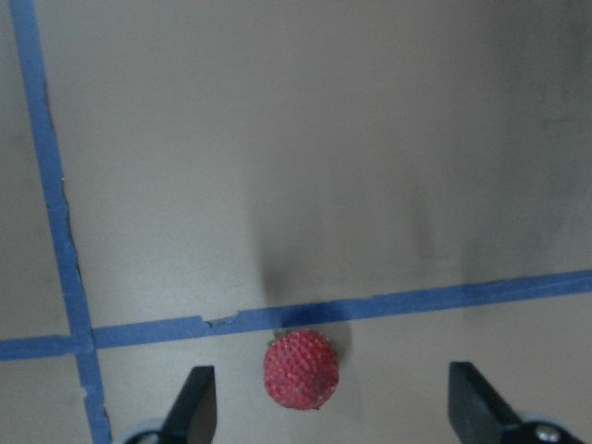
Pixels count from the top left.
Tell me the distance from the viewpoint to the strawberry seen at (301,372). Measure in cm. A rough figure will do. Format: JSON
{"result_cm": 16}
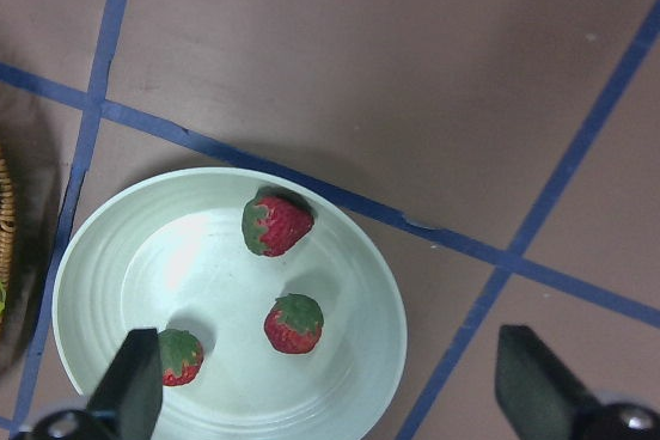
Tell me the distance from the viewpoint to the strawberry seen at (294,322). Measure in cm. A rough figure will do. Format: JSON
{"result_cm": 29}
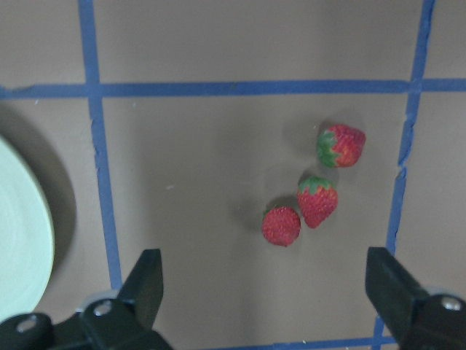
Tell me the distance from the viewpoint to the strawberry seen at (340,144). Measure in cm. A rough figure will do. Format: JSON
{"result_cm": 24}
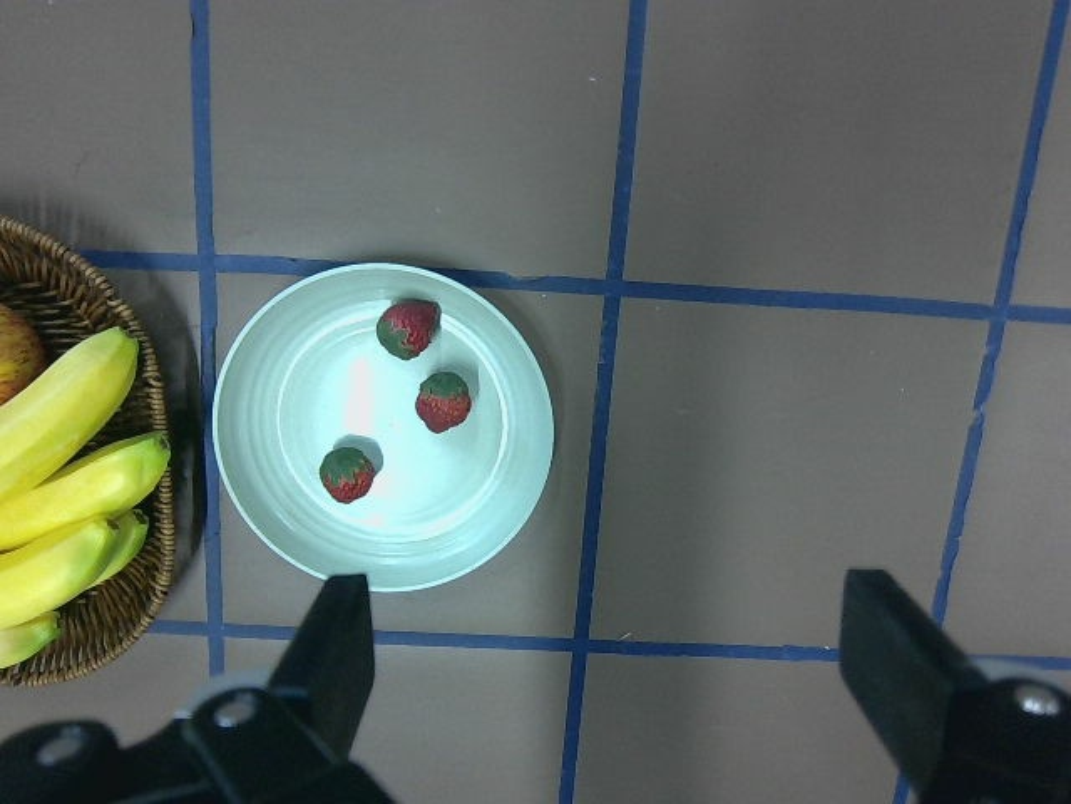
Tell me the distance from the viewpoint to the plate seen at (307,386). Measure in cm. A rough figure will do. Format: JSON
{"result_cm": 47}
